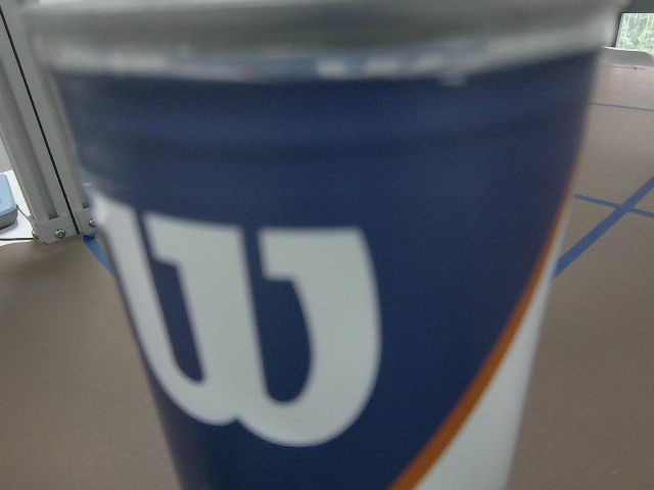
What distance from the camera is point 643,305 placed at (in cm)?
33.3

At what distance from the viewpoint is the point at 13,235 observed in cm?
48.8

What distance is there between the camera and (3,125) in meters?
0.411

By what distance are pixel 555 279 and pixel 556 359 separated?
0.094 m

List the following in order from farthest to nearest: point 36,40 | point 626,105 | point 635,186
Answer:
point 626,105, point 635,186, point 36,40

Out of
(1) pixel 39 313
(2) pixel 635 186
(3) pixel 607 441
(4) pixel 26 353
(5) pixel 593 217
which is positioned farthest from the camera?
(2) pixel 635 186

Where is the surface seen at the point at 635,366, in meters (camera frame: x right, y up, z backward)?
(0.185, -0.072, -0.284)

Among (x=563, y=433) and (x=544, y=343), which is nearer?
(x=563, y=433)

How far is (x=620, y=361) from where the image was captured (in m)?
0.289

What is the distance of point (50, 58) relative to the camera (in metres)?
0.403

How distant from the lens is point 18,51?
15.76 inches

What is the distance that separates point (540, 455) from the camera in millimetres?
237

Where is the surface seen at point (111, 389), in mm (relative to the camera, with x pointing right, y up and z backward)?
(-135, -89, -296)

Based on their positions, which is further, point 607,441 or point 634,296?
point 634,296

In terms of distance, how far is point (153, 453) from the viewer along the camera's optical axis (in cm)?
25.3

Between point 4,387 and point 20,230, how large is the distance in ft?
0.805

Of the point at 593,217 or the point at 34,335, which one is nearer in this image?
the point at 34,335

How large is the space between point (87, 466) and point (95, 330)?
0.400 feet

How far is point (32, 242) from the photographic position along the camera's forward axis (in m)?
0.471

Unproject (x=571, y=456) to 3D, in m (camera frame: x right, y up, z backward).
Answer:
(0.122, -0.105, -0.235)

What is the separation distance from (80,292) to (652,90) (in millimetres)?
982

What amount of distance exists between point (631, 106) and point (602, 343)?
64.5 cm

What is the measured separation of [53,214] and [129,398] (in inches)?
10.12
